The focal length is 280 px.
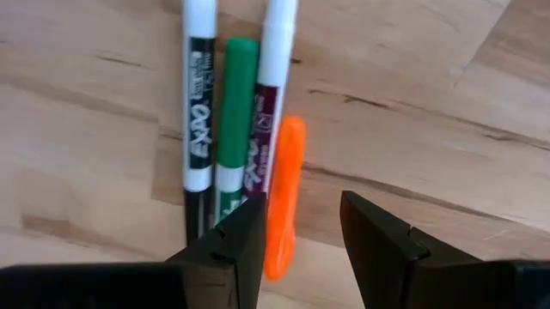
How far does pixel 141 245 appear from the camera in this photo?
14.4 cm

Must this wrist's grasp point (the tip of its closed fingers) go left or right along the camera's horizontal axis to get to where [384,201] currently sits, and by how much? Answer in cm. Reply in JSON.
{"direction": "right", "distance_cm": 3.6}

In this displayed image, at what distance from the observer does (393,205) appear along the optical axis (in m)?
0.125

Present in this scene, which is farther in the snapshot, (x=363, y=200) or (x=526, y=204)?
(x=526, y=204)

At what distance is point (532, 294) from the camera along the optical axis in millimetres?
37

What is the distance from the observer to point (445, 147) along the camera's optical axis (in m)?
0.109

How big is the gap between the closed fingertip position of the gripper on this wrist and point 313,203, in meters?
0.018

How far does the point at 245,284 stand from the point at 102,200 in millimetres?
97

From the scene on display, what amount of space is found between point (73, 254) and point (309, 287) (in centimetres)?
13.1

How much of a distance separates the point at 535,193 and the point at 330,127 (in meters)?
0.096

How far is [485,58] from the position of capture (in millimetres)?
92

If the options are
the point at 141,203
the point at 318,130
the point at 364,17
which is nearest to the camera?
the point at 364,17

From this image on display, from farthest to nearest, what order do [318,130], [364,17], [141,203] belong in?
[141,203] → [318,130] → [364,17]

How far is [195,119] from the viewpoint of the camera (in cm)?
9.9

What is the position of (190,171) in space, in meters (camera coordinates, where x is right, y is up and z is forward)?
(-0.035, -0.006, 0.109)

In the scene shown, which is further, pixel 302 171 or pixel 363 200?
pixel 302 171

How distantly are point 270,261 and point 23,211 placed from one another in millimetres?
123

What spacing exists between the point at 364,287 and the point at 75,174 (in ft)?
0.416

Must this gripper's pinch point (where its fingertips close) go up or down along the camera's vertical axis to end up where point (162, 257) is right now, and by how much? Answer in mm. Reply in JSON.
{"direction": "down", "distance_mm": 37}

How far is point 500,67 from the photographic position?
9.3 cm

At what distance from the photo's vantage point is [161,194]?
0.414 feet

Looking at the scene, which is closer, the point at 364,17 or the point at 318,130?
the point at 364,17

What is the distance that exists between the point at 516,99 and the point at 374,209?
0.067 meters

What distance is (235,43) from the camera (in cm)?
8.7

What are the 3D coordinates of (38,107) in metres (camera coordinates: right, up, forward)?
(-0.093, 0.018, 0.106)

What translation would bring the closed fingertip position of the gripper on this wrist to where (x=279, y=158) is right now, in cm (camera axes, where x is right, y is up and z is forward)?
(-1.1, 1.7, 0.0)

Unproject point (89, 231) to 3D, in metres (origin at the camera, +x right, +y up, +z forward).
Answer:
(-0.097, -0.039, 0.140)
